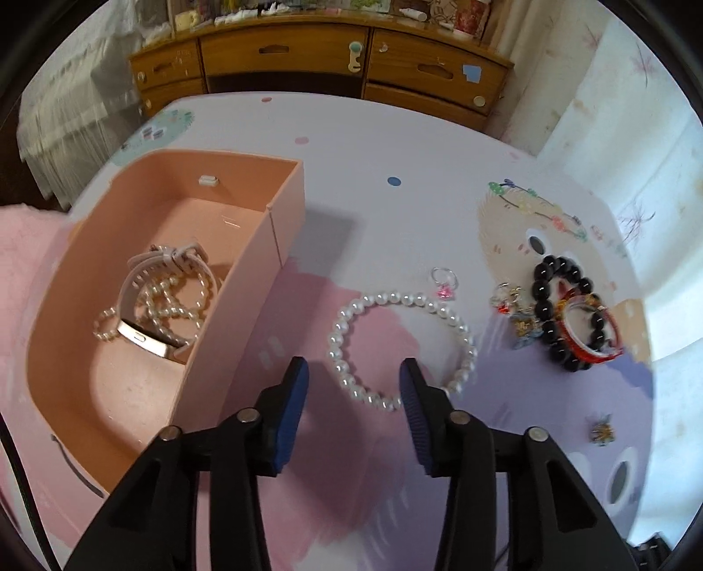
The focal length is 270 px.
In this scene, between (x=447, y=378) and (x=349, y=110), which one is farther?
(x=349, y=110)

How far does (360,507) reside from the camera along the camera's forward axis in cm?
10.1

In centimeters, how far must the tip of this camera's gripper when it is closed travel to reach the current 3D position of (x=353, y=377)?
0.5

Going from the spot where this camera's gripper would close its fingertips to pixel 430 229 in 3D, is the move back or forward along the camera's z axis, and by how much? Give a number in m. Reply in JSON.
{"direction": "forward", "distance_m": 0.041}

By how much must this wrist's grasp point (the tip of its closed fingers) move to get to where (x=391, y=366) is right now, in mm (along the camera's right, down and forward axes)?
(21, 0, 1)

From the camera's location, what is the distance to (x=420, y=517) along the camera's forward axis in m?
0.099

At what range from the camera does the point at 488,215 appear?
0.185m

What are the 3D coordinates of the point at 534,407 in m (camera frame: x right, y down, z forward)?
(0.112, 0.066, 0.126)

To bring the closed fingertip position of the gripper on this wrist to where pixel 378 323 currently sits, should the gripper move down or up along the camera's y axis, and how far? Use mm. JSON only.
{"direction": "up", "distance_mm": 21}

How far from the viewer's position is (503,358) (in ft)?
0.452

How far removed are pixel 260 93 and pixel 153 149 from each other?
0.145 meters

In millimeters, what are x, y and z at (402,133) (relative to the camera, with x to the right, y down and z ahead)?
(50, -158, 222)

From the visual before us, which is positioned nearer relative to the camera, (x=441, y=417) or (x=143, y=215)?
(x=441, y=417)

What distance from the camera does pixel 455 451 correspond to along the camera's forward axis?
0.212 ft

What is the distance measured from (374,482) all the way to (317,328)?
0.272 ft

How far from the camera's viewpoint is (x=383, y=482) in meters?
0.107

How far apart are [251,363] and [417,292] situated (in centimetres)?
9.8

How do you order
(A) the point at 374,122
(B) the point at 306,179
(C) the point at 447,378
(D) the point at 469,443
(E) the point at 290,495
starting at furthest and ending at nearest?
(A) the point at 374,122 → (B) the point at 306,179 → (C) the point at 447,378 → (E) the point at 290,495 → (D) the point at 469,443

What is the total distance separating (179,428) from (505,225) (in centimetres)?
23.5

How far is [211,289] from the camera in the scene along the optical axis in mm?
138

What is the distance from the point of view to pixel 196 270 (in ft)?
0.451

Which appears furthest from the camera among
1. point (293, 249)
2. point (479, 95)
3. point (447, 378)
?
point (479, 95)

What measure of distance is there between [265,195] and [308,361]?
97 millimetres

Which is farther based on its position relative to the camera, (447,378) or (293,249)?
(293,249)

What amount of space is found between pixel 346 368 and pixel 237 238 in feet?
0.328

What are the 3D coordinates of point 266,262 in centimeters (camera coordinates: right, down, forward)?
(-4.0, -1.7, 12.5)

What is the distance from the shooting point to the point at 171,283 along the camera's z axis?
13.4 centimetres
